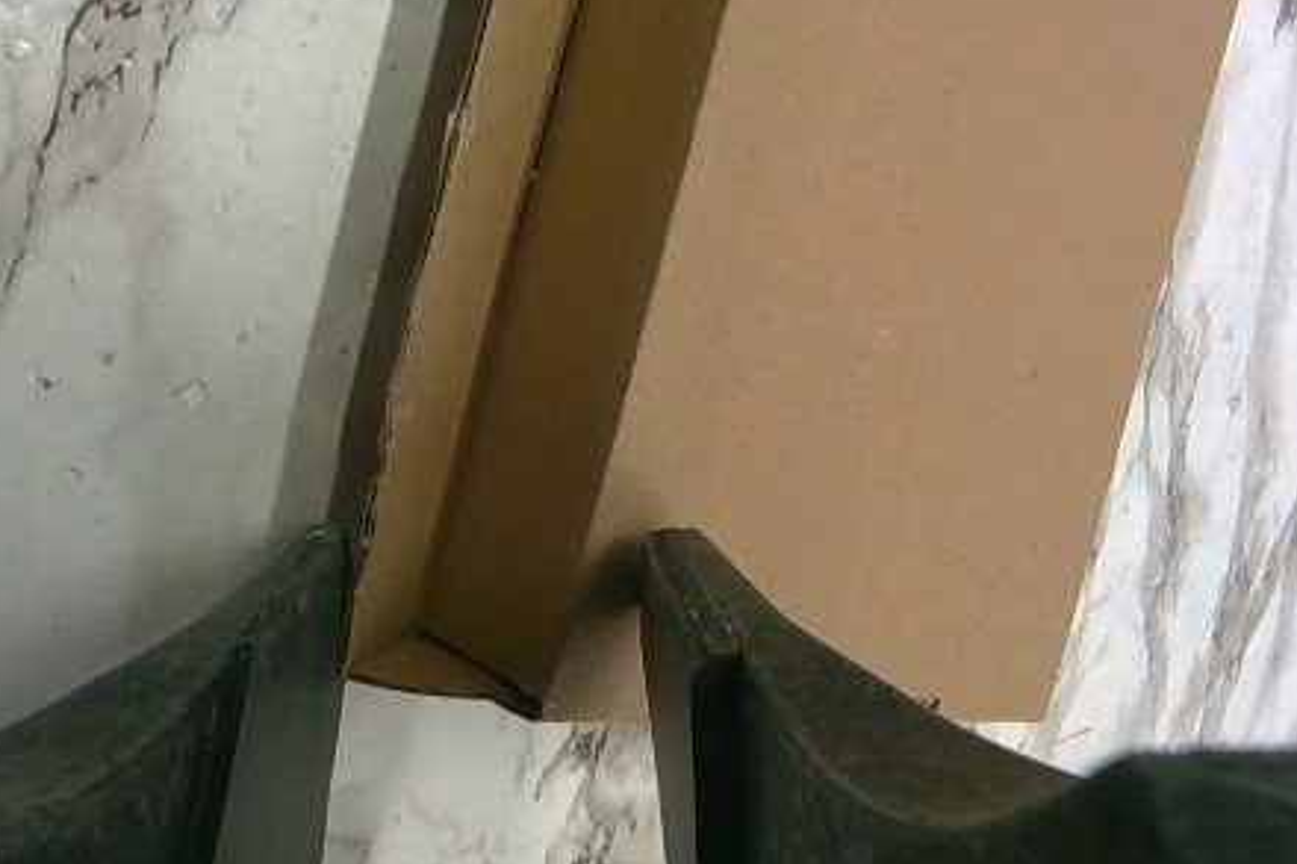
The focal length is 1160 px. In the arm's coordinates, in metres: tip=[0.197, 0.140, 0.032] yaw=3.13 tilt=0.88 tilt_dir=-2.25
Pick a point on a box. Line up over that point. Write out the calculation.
Box: pixel (826, 134)
Going straight down, the gripper lands at: (495, 548)
Error right in the image: about 0.044 m
Error up in the image: about 0.052 m
Image right, in the arm's axes = (cos(yaw), sin(yaw)) = (cos(3.13), sin(3.13)) = (-1.000, 0.012)
Image up, in the arm's axes = (-sin(yaw), cos(yaw)) = (-0.012, -1.000)
Move = error right * image right + error up * image up = 0.044 * (-1.000, 0.012) + 0.052 * (-0.012, -1.000) = (-0.045, -0.051) m
Target = tip + move = (0.197, 0.140) + (-0.045, -0.051) = (0.152, 0.089) m
Length of the move = sqrt((-0.045)^2 + (-0.051)^2) = 0.068 m
Lined up already (within 0.02 m)? 0.068 >= 0.02, so no
